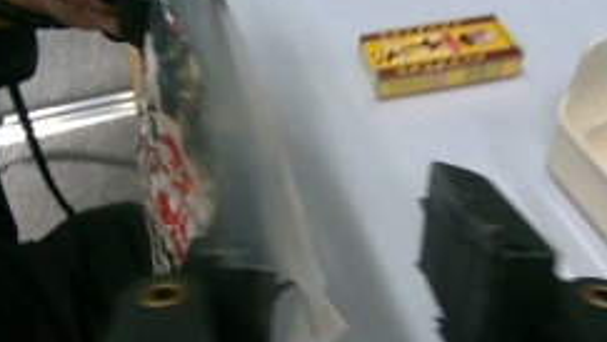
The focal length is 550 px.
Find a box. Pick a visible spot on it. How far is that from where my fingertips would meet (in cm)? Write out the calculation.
Where the fingertips would meet: pixel (341, 215), depth ≈ 11.2 cm
Box: pixel (433, 56), depth ≈ 43.1 cm
Ahead = object depth − fingertip depth = 43.1 − 11.2 = 31.9 cm
Right of the fingertips ≈ 9.8 cm
Down from the fingertips ≈ -10.8 cm
Distance = √(ahead² + right² + down²) = √(31.9² + 9.8² + (-10.8)²) = 35.1 cm
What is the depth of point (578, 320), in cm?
6.6
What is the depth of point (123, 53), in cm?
160.9
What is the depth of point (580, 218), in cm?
34.8
